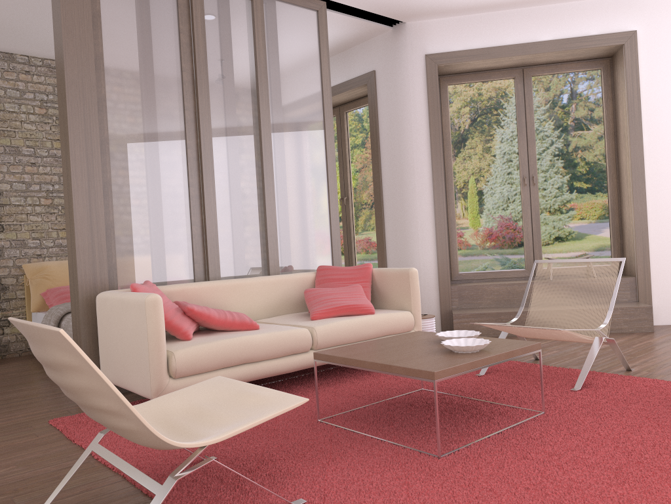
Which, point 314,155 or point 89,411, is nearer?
point 89,411

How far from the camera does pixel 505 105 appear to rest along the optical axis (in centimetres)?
625

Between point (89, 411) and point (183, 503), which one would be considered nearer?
point (89, 411)

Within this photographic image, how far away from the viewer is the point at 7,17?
5.34m

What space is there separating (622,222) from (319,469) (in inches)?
192

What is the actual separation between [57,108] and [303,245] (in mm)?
3515

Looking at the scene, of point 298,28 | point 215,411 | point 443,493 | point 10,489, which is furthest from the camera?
point 298,28

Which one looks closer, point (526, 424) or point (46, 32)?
point (526, 424)

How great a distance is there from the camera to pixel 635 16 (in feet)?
18.6

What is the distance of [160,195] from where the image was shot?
14.4 ft

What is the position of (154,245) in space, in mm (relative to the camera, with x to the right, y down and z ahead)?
(-1357, -52, 4352)

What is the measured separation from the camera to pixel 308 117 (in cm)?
522

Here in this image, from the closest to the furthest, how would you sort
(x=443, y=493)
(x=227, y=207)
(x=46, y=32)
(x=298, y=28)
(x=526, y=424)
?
1. (x=443, y=493)
2. (x=526, y=424)
3. (x=227, y=207)
4. (x=298, y=28)
5. (x=46, y=32)

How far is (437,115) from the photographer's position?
5.99 meters

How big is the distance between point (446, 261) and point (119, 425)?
455 cm

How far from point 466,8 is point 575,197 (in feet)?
7.38

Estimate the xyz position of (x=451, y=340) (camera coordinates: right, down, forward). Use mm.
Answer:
(601, 461, 3017)

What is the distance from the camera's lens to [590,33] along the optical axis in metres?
5.75

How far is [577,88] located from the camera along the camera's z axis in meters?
6.13

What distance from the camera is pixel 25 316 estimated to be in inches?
245

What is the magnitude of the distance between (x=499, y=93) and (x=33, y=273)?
17.5 feet

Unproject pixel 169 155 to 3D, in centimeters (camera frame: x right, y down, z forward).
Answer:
(-127, -74, 445)

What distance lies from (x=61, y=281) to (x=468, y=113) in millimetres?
4729
